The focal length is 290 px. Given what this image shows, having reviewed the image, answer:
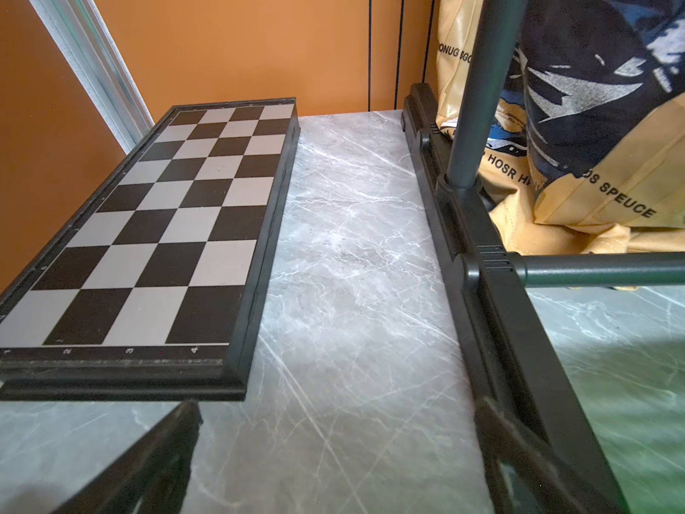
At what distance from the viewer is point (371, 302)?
0.669ft

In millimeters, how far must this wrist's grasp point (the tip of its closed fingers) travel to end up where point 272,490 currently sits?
80

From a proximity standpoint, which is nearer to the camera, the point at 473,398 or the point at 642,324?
the point at 473,398

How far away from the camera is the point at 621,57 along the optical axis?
165mm

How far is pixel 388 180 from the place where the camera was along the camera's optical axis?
29.2cm

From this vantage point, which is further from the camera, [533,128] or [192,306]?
[533,128]

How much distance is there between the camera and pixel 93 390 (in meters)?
0.17

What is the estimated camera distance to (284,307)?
20.5 cm

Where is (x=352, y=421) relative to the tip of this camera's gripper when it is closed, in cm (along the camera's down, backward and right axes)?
(3.5, -6.2, 0.6)

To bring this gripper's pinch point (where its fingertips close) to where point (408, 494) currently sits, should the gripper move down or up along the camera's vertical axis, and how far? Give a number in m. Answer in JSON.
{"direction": "down", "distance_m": 0.056}

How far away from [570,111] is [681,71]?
4.8 centimetres

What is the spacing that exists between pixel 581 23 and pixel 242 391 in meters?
0.29

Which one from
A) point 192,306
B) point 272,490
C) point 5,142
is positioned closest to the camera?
point 272,490

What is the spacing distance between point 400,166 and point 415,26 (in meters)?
0.18

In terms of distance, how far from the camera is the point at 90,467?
0.15 meters

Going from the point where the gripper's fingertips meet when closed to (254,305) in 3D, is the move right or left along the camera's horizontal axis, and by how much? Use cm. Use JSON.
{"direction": "left", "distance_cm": 5.7}

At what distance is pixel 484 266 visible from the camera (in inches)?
6.67

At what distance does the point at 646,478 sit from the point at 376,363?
132mm

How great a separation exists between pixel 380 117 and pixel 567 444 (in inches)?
14.31

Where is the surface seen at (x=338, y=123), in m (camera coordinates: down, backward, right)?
(-0.167, -0.380, -0.006)

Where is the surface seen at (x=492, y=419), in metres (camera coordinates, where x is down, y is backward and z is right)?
(0.047, -0.091, 0.047)

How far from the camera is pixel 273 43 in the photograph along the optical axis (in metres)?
0.35

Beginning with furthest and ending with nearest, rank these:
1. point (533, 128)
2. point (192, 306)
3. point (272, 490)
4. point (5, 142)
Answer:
point (5, 142)
point (533, 128)
point (192, 306)
point (272, 490)

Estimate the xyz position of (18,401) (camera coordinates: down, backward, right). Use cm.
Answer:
(8.3, -17.5, -19.9)

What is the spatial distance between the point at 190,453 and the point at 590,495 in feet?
0.34

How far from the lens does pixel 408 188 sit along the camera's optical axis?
0.926ft

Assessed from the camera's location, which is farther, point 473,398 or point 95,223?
point 95,223
